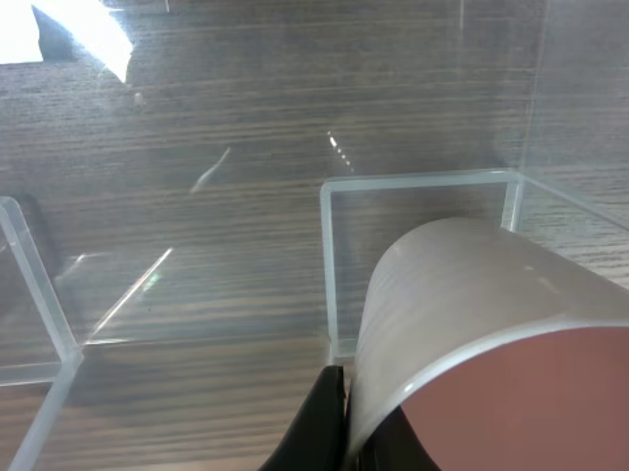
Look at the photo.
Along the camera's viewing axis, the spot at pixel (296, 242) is one hundred sixty millimetres out.
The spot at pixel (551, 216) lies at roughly one hundred fifty-four millimetres from the camera.
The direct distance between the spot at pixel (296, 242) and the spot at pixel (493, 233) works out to seventy-one millimetres.
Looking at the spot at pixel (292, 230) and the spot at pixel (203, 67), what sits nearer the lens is the spot at pixel (203, 67).
